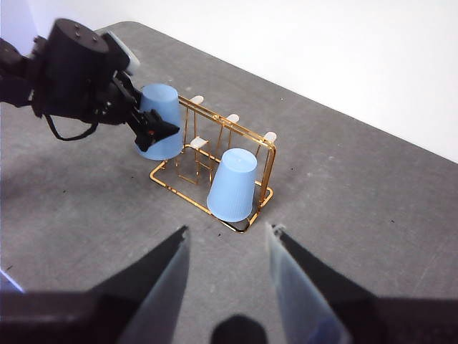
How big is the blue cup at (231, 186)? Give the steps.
True size ~ 12.5 cm
Opposite edges: (227, 220), (236, 148)
Size in the image = sqrt((236 - 227)**2 + (220 - 148)**2) = 73 px
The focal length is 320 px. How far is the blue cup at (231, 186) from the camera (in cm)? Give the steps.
Depth = focal length * true size / size in the image = 320 * 12.5 / 73 = 54.8 cm
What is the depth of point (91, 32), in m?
0.395
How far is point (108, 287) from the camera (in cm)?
8.1
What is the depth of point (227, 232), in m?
0.579
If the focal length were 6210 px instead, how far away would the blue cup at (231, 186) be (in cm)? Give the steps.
Depth = focal length * true size / size in the image = 6210 * 12.5 / 73 = 1063.4 cm
